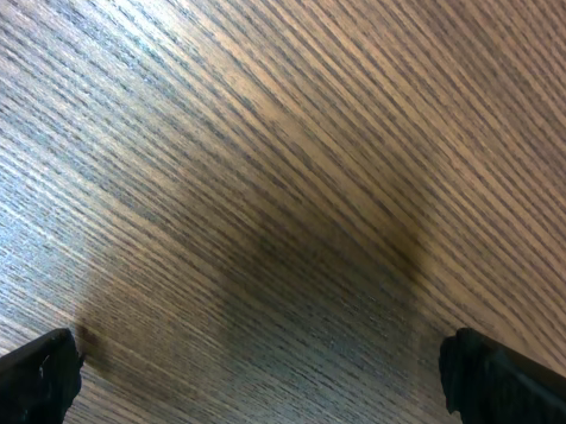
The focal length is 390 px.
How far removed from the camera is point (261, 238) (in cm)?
10.1

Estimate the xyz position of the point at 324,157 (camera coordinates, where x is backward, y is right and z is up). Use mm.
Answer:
(-99, 10, 14)

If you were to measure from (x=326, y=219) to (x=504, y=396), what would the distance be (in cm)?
5.4

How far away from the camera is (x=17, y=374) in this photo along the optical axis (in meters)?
0.07

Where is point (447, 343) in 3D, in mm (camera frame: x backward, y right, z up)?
(-115, 48, -39)

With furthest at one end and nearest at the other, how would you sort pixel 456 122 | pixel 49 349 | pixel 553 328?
pixel 553 328
pixel 456 122
pixel 49 349

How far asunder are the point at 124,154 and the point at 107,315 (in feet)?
0.14

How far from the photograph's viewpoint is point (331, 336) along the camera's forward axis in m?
0.11

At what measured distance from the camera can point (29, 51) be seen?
8.4cm

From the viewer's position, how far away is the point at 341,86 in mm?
96

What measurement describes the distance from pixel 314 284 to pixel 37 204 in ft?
0.24

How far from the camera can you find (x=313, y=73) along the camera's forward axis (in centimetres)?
9.4

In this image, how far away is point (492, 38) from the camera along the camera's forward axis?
9.9 cm

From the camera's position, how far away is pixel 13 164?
0.09 metres

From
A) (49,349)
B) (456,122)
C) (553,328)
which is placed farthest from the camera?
(553,328)

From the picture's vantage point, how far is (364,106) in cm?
9.8

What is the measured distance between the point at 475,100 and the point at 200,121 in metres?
0.07

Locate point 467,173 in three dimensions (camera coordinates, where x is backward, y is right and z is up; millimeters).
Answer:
(-106, 50, 10)

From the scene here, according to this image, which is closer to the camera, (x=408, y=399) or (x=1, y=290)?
(x=1, y=290)

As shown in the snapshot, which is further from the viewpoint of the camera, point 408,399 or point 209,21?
point 408,399

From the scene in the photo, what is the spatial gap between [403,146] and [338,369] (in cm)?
6.7

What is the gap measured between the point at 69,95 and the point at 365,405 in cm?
11.9

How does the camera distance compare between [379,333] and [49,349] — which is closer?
[49,349]
